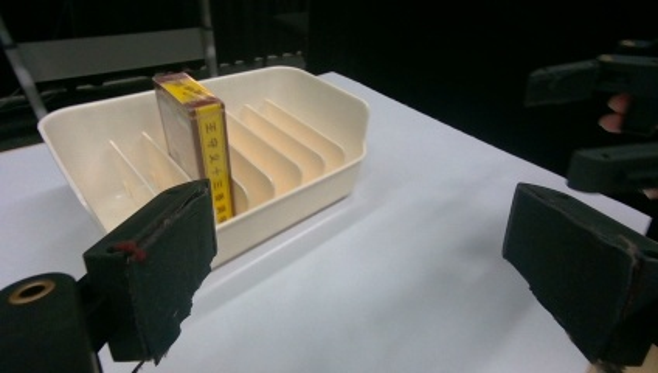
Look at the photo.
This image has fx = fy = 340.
In this image, which is closer: the tray at (311, 165) or the box at (196, 140)?
(A) the box (B) the tray
Answer: (A)
Estimate depth: pixel (556, 179).
(A) 0.28m (B) 0.41m
Answer: (B)
What's the z-distance of pixel (59, 122) from the camera?
(A) 0.25m (B) 0.11m (C) 0.05m
Answer: (A)
Where along the depth axis is pixel (602, 224), counting from the camera?
(A) 0.04m (B) 0.07m
Answer: (B)
Length of the straight line joining the tray at (311, 165) and the box at (196, 140)?
(A) 0.11m (B) 0.21m
Answer: (A)
whats closer to the camera pixel (100, 184) or pixel (452, 219)
(A) pixel (100, 184) (B) pixel (452, 219)
Answer: (A)
Estimate the camera's range to pixel (16, 272).
(A) 0.08m (B) 0.14m (C) 0.05m (D) 0.25m
Answer: (D)
